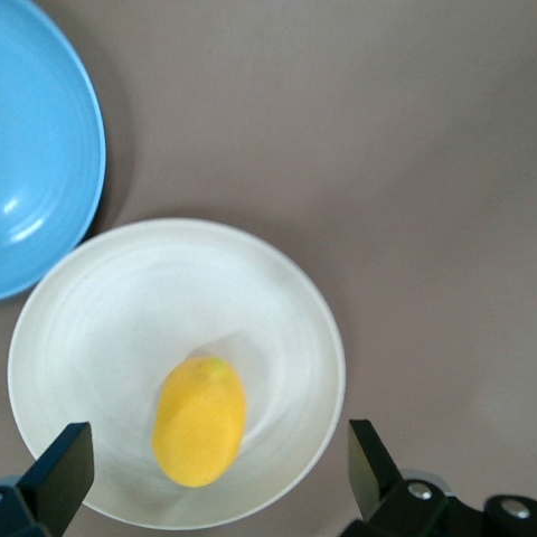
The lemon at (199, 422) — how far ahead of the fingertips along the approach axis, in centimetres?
8 centimetres.
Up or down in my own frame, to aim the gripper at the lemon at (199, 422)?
Down.
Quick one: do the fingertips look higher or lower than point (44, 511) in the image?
Higher.
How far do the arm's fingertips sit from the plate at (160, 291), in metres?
0.14 metres.
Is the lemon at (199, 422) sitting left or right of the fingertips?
Left.
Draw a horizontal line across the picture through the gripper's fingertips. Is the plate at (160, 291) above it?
Yes.
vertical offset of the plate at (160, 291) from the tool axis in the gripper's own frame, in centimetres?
Up 3 centimetres.
